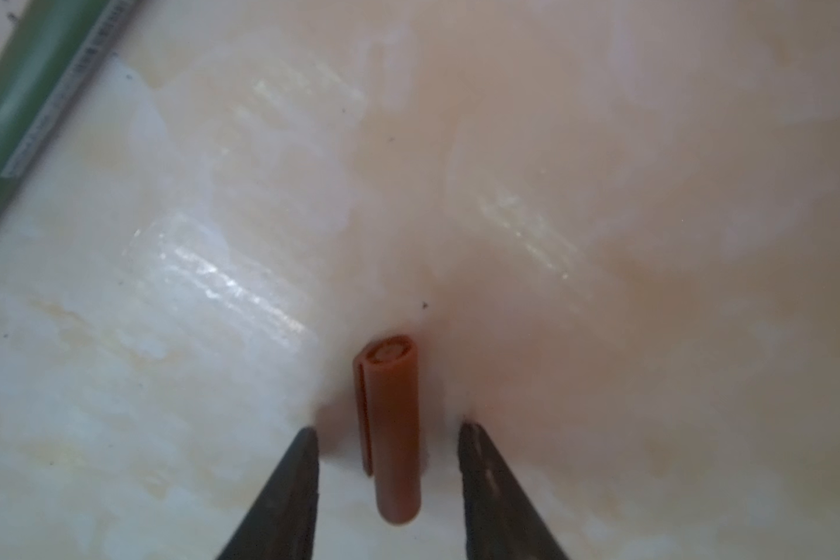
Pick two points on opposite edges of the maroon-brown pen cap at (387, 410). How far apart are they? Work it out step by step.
Actual span ≈ 4.6 cm
Edge pixels: (385, 337), (391, 523)
Span in the image = √((391 − 385)² + (523 − 337)²) = 186 px
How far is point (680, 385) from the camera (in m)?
0.093
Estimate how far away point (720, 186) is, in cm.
8.1
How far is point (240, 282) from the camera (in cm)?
9.1
